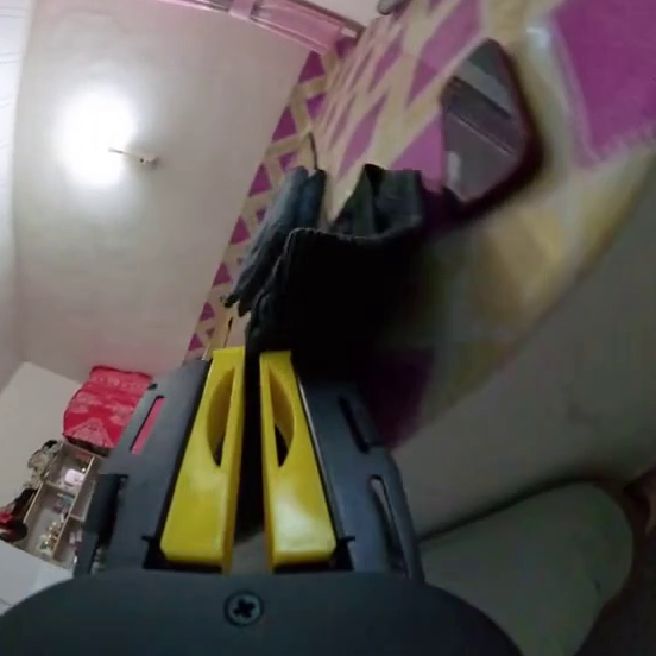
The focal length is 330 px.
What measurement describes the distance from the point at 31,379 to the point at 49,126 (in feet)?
9.692

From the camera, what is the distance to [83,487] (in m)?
2.427

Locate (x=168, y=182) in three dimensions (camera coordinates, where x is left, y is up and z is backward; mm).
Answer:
(1090, 1064, -2092)

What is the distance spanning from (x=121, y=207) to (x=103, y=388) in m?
1.972

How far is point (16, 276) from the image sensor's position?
2414 mm

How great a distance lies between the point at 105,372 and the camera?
10.243 ft

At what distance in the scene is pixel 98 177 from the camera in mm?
2000

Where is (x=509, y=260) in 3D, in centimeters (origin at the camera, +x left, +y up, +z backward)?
(-10.8, 4.0, -18.5)

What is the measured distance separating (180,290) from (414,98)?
261.6 centimetres

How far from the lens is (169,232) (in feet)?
7.630

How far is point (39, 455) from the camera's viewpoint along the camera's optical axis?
231.2 cm

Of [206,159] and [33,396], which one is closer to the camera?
[206,159]

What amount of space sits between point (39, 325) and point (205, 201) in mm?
2483

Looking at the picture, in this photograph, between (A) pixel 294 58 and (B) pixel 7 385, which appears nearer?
(A) pixel 294 58

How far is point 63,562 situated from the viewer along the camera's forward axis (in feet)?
6.048

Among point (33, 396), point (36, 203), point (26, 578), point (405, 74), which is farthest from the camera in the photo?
point (33, 396)

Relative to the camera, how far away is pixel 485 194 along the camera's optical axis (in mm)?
210

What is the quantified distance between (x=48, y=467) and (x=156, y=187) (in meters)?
2.770

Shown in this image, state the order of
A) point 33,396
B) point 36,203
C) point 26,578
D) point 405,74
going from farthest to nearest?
point 33,396
point 36,203
point 26,578
point 405,74

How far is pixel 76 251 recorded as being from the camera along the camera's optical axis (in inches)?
92.24

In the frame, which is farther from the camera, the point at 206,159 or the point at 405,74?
the point at 206,159

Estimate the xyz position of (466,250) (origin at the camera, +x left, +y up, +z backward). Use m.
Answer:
(-0.096, 0.053, -0.223)

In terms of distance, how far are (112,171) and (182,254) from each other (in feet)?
2.807
